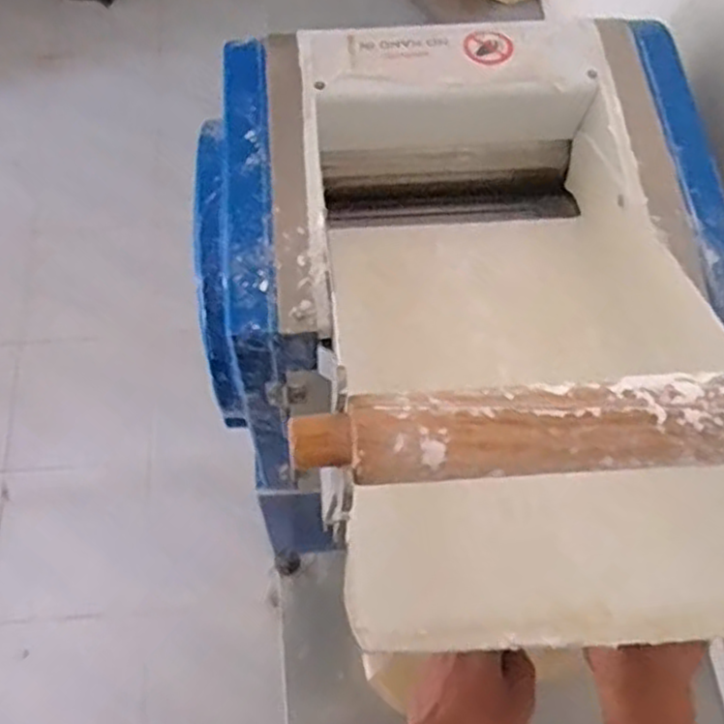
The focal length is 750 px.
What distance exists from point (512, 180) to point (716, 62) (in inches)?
7.20

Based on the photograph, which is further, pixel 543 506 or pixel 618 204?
pixel 618 204

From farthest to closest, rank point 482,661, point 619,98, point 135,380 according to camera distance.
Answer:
point 135,380 → point 619,98 → point 482,661

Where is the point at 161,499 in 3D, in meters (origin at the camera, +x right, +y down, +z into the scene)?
(-0.403, 0.275, 1.489)

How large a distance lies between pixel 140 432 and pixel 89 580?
12.13 inches

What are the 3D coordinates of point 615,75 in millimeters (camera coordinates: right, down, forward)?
(194, -221, 591)

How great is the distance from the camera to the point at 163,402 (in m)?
1.57

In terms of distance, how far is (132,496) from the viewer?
1.50 metres

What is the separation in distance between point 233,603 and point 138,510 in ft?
0.94

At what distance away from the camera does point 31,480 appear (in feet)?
4.99

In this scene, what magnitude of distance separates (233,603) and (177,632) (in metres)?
0.12

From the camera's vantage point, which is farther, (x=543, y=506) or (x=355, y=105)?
(x=355, y=105)

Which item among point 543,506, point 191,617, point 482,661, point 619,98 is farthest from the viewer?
point 191,617

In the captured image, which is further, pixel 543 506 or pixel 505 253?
pixel 505 253

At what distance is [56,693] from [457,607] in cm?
122.1

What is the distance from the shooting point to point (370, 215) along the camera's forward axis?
653mm

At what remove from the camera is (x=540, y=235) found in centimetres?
60.6

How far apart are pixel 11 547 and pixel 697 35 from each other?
4.671 ft

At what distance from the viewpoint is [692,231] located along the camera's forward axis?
536 mm

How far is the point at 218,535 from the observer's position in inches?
56.57

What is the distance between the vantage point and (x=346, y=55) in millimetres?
586

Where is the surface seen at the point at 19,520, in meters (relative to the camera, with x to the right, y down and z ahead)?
(-0.690, 0.319, 1.484)

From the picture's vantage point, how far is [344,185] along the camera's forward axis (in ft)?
2.20
